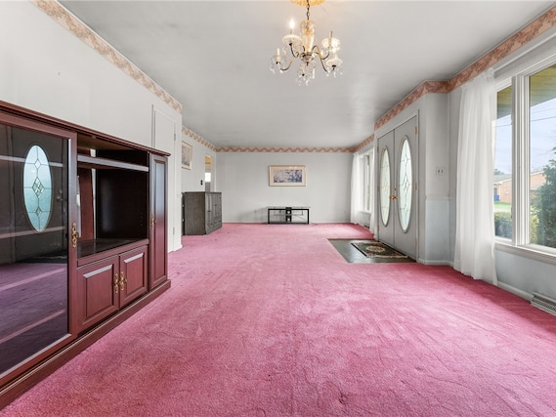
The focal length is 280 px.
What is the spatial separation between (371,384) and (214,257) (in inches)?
146

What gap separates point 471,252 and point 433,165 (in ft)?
4.68

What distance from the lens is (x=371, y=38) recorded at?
304cm

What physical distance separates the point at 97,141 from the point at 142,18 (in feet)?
4.69

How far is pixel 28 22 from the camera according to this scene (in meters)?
2.41

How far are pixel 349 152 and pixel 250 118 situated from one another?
527cm

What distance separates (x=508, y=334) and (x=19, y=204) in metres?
3.42

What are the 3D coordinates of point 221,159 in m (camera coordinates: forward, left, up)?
(10.74, 2.14, 1.87)

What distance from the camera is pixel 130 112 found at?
3.88 meters

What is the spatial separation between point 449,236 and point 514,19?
9.30 feet

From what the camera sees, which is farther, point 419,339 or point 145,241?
point 145,241

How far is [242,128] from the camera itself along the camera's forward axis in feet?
24.7

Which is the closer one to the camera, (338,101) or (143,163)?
(143,163)

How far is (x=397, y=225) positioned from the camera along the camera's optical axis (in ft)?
17.8

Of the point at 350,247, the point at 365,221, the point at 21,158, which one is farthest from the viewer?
the point at 365,221

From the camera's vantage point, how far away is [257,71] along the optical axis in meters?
3.97

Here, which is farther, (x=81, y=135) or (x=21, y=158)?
(x=81, y=135)

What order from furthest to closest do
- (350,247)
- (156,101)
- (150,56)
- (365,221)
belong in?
1. (365,221)
2. (350,247)
3. (156,101)
4. (150,56)

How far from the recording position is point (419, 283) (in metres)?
3.32

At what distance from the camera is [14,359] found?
5.03 feet

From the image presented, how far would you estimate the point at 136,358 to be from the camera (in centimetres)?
185

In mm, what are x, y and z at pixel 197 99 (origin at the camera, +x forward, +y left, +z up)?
(5225, 1473, 2031)

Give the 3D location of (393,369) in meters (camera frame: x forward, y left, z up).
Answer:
(1.66, -0.71, -0.98)
